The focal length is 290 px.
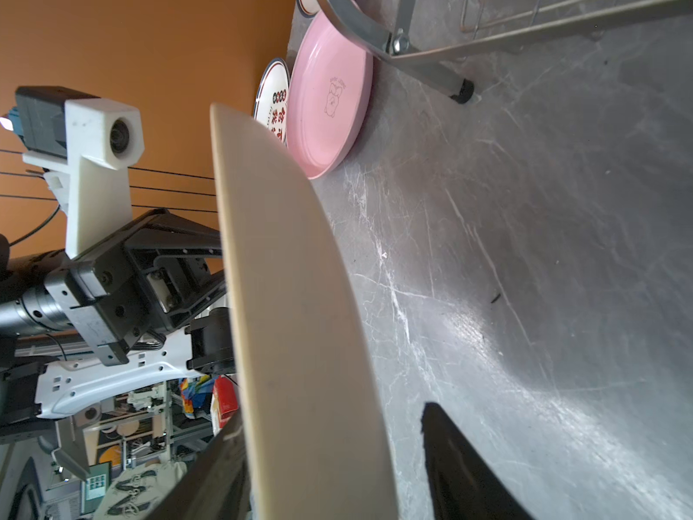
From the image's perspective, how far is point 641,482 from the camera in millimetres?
156

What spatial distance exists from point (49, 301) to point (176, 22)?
1.694 feet

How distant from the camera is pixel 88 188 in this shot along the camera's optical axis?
6.53 inches

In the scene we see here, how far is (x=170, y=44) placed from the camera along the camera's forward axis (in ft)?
1.623

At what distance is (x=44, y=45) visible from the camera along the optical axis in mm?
429

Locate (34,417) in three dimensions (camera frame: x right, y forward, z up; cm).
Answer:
(-39.5, 36.2, -18.7)

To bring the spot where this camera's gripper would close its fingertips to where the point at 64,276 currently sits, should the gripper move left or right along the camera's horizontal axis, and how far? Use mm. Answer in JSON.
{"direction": "left", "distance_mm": 147}

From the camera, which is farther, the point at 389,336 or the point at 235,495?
the point at 389,336

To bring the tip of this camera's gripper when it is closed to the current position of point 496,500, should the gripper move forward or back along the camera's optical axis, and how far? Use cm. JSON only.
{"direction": "back", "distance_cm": 3.5}

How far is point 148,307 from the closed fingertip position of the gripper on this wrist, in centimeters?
15.9

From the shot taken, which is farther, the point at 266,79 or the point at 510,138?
the point at 266,79

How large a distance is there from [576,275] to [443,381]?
0.128m

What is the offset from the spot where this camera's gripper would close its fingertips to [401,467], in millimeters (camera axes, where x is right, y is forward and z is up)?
(58, 198, -142)

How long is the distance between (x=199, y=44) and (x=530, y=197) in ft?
1.964

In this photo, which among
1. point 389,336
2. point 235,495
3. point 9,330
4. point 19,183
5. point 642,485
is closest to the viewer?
point 235,495

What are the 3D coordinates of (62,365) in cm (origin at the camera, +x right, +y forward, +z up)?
(-37.8, 37.9, -13.1)

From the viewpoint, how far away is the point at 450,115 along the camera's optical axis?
0.798ft

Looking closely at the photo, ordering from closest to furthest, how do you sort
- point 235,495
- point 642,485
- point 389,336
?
point 235,495 → point 642,485 → point 389,336

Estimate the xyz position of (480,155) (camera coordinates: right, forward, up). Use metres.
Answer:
(0.101, 0.222, 0.074)

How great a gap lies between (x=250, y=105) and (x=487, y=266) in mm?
573

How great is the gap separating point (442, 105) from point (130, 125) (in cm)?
23.3

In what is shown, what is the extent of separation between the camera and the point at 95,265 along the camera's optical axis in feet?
0.509

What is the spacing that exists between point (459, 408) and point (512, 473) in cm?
4.7

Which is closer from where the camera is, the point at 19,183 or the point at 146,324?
the point at 146,324

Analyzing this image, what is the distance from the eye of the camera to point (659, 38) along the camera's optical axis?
146 mm

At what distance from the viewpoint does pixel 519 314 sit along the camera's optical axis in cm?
20.2

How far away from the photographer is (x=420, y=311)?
10.69 inches
